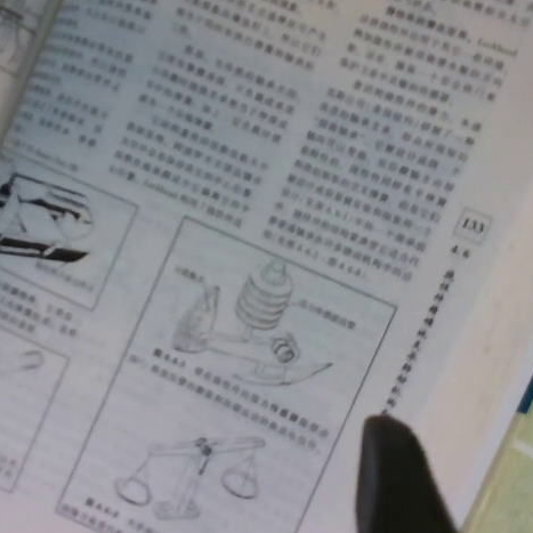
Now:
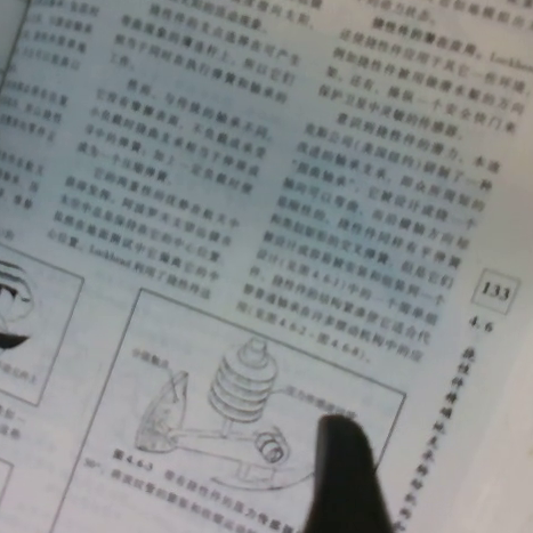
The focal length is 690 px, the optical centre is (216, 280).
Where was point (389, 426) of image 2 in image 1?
[382, 333]
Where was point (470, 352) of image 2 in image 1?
[450, 273]
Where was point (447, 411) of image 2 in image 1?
[430, 320]
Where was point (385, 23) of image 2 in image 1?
[396, 11]
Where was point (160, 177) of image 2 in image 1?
[206, 126]
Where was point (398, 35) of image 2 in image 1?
[406, 21]
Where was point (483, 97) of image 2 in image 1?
[470, 72]
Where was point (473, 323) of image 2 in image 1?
[453, 251]
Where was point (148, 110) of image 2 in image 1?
[201, 71]
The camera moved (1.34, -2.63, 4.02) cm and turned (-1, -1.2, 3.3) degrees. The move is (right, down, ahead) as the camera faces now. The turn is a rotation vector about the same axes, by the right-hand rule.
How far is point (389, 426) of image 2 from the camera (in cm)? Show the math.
Match in image 1: (382, 333)
Lens distortion: small
Without the rotation = (382, 333) rotated by (1, 1.2, -3.3) degrees = (400, 311)
Shift in y = 311 - 426 = -115 px
Pixels from centre = 311 - 280 = 31 px
Depth = (focal length * move down - pixels from centre * move ahead) / shift = (690 * (-2.63) - 31 * 4.02) / (-115) = (-1814.7 - 124.62) / (-115) = -1939.32 / (-115) = 16.9 cm
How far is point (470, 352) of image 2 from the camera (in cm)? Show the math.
Match in image 1: (450, 273)
Lens distortion: small
Without the rotation = (450, 273) rotated by (1, 1.2, -3.3) degrees = (465, 247)
Shift in y = 247 - 352 = -105 px
Pixels from centre = 247 - 280 = -33 px
Depth = (focal length * move down - pixels from centre * move ahead) / shift = (690 * (-2.63) - (-33) * 4.02) / (-105) = (-1814.7 - (-132.66)) / (-105) = -1682.04 / (-105) = 16.0 cm
